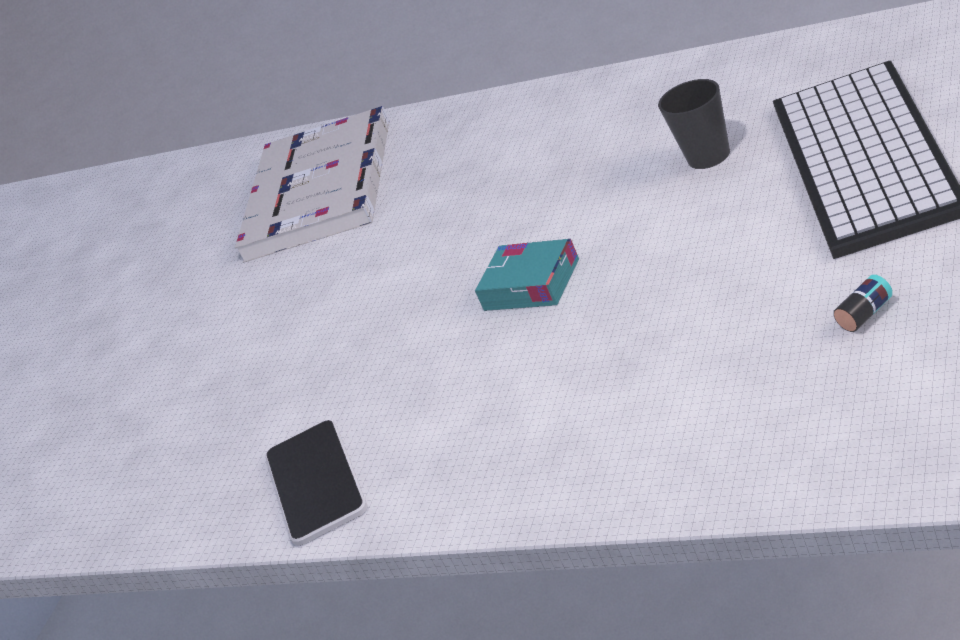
Question: What's the z-distance of the phone @ x=315, y=482 from the camera?
a) 1.5 m b) 2.8 m
Answer: a

Question: I'm checking: the keyboard @ x=867, y=160 further than 3 m from the camera?
a) No b) Yes
Answer: a

Question: How far are the box @ x=527, y=275 and the phone @ x=315, y=482 from each other?
a) 0.4 m b) 0.3 m
Answer: b

Question: Give an estimate of the distance between the point at x=786, y=123 and the battery @ x=863, y=303.
a) 0.5 m b) 0.3 m
Answer: b

Question: Please identify which of the battery @ x=863, y=303 and the point at x=786, y=123 is nearest the camera.
a) the point at x=786, y=123 b) the battery @ x=863, y=303
Answer: b

Question: Looking at this photo, what's the depth of the point at x=537, y=250?
a) 1.0 m b) 1.6 m c) 4.2 m d) 2.6 m
Answer: b

